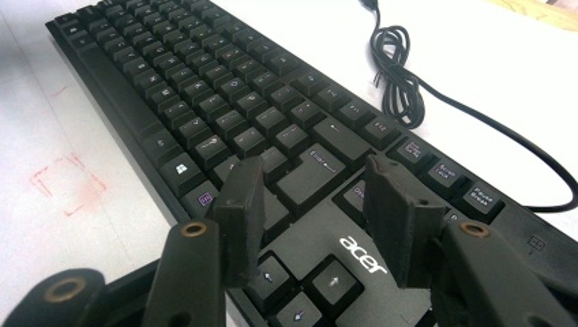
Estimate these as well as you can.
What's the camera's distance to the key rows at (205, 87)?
19.0 cm.
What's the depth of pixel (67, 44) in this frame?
23.6 cm.
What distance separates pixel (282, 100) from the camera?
18.0 cm.
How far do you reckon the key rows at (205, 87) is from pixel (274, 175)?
8.2 cm.
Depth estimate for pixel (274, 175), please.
15.1 cm.
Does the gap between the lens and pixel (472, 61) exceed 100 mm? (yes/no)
Yes.
